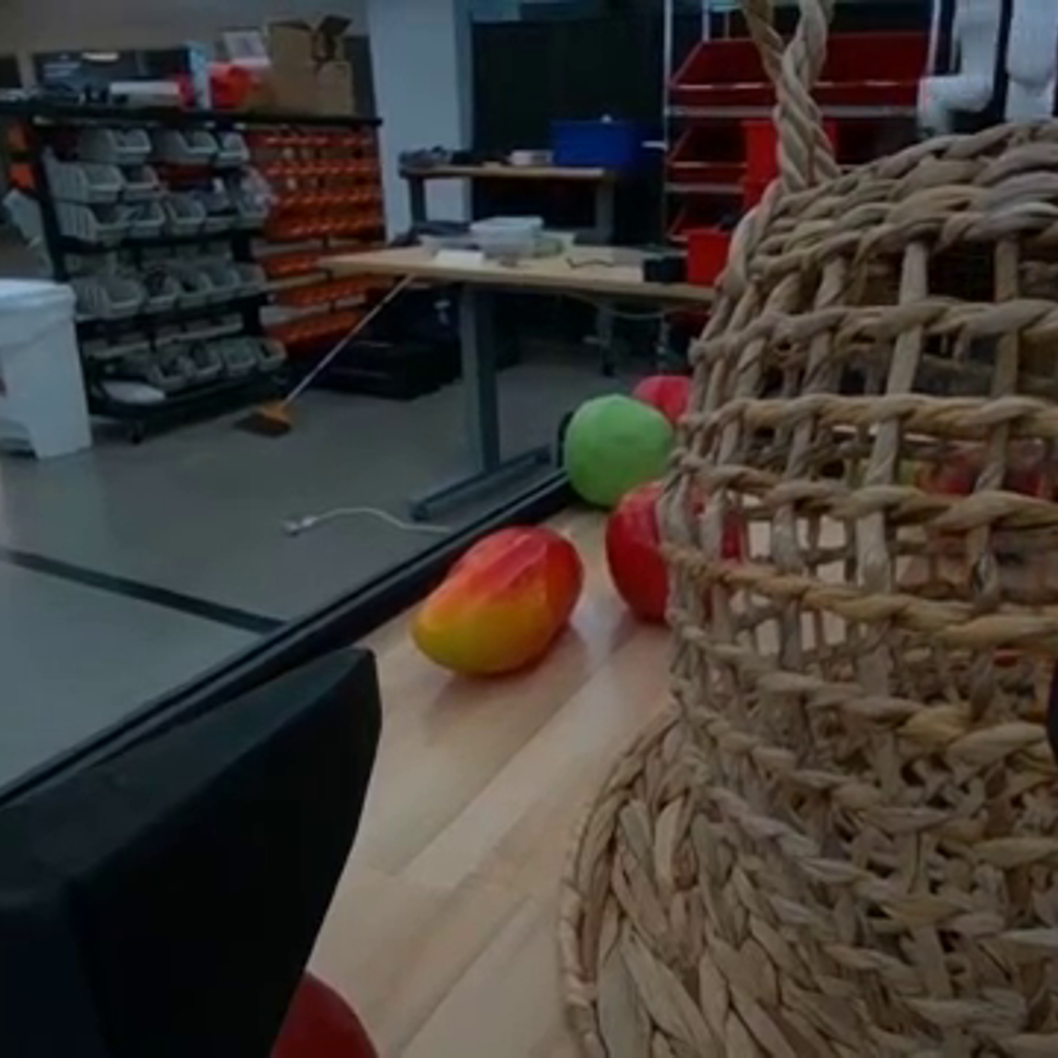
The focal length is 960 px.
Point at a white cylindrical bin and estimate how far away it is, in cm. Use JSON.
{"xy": [10, 312], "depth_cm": 288.0}
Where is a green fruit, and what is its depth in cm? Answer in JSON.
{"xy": [618, 439], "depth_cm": 63.0}
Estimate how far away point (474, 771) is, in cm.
38.8
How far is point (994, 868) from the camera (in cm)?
16.4
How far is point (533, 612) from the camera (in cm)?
45.5
